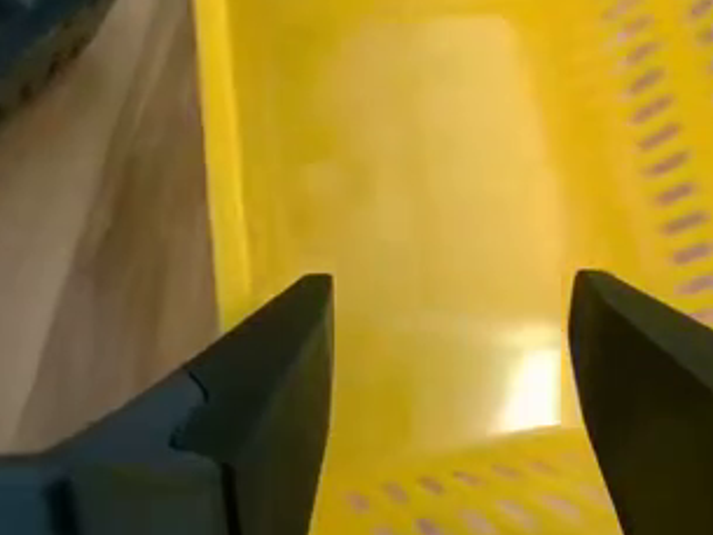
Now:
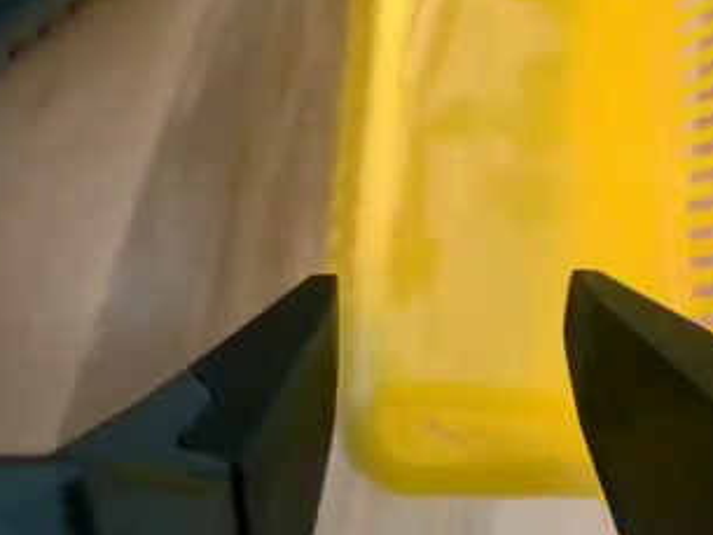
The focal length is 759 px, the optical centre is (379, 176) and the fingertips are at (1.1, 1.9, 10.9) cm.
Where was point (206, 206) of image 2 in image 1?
[121, 327]
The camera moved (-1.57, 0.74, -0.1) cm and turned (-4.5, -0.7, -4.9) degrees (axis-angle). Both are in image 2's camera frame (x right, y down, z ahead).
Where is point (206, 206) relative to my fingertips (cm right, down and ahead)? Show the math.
Same point in image 1: (121, 327)
Lens distortion: small
Corrected for the turn = (121, 327) rotated by (4.5, 0.7, 4.9) degrees = (125, 244)
Shift in x = 125 - 206 = -81 px
Pixels from centre = 125 - 379 = -254 px
Depth = (focal length * move right - pixels from centre * move ahead) / shift = (759 * (-1.57) - (-254) * (-0.1)) / (-81) = (-1191.63 - 25.4) / (-81) = -1217.03 / (-81) = 15.0 cm
Right of the camera = (x - centre x) * depth / focal length = (206 - 379) * 15.0 / 759 = -3.4 cm
Down from the camera = (y - centre y) * depth / focal length = (206 - 176) * 15.0 / 759 = 0.6 cm
From the fingertips = (right, down, depth) - fingertips = (-3.4, 0.6, 15.0) - (1.1, 1.9, 10.9) = (-4.5, -1.3, 4.1) cm
Between the fingers? no
